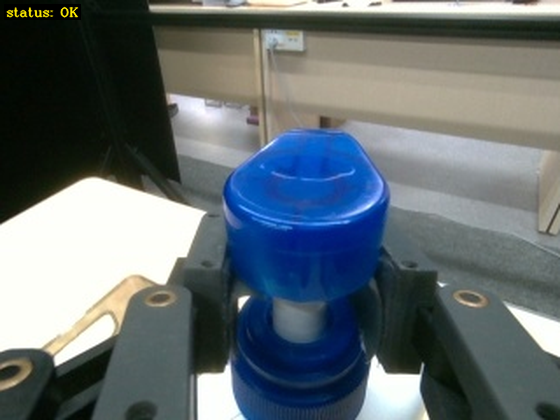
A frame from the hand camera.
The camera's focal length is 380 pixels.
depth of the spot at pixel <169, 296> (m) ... 0.070
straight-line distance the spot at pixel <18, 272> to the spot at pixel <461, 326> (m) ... 0.540
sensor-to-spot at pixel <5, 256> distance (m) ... 0.485
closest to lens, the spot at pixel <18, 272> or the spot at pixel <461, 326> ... spot at pixel <461, 326>
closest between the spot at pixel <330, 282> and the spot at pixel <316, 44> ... spot at pixel <330, 282>
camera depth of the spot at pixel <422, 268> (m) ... 0.079
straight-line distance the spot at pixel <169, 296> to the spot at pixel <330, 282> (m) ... 0.031
